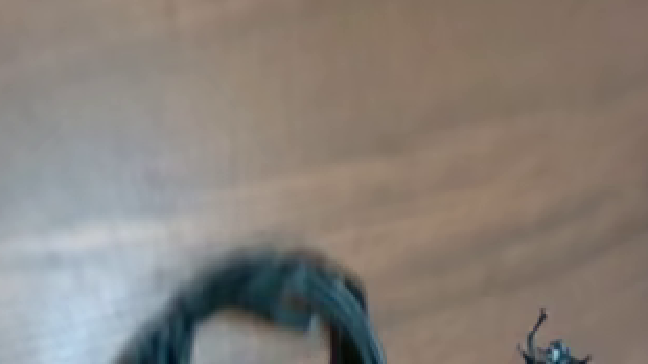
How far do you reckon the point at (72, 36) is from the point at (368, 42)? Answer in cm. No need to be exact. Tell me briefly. As the crow flies, the point at (72, 36) to the point at (368, 42) is 17 cm.
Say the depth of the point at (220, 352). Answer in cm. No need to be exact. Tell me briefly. The point at (220, 352) lies at roughly 30 cm from the camera.
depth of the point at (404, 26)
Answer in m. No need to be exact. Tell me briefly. In camera coordinates, the point at (404, 26) has a depth of 0.41 m.
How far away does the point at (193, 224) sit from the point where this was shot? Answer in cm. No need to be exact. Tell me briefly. Seen from the camera, the point at (193, 224) lies at a depth of 31 cm.
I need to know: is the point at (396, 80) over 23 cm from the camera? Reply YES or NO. YES
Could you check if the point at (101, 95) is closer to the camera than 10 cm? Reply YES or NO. NO
